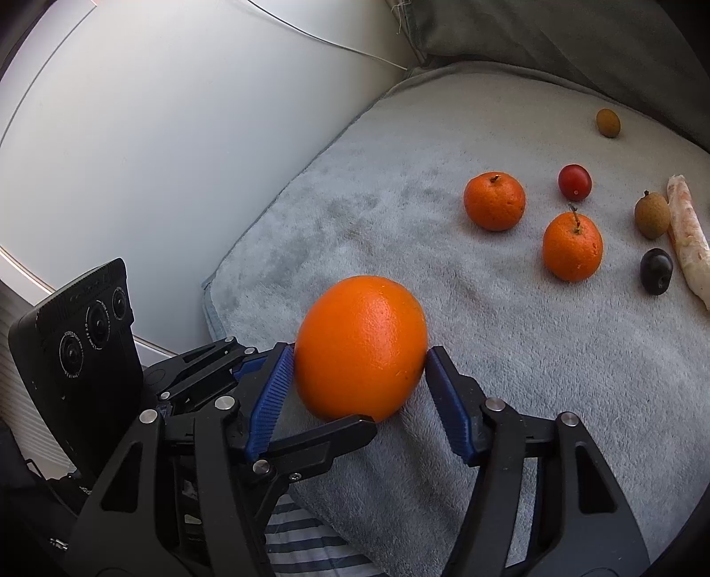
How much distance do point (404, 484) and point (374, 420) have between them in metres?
0.044

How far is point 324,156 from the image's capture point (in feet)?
1.021

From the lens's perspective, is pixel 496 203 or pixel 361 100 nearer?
pixel 496 203

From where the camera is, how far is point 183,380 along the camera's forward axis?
131mm

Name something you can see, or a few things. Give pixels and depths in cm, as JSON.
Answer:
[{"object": "orange", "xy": [361, 348], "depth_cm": 10.6}, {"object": "soft blanket", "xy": [443, 133], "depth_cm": 22.5}]

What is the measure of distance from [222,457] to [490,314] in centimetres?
13.4

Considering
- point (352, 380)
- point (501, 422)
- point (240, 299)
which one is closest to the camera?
point (501, 422)

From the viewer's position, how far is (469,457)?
0.060m

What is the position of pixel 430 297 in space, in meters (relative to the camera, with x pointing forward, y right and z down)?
(0.156, 0.043, 0.009)

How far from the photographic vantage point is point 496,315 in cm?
12.9

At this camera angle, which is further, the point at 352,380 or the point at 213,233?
the point at 213,233

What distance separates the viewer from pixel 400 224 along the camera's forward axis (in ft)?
0.634

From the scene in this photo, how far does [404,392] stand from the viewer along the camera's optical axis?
0.358 feet

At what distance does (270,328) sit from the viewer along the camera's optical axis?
209 mm

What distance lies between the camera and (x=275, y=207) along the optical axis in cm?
30.2

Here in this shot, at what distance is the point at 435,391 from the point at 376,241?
120 millimetres

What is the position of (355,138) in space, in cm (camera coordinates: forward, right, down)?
(29.8, -0.1, -17.2)

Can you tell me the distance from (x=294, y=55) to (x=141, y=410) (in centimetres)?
37.9
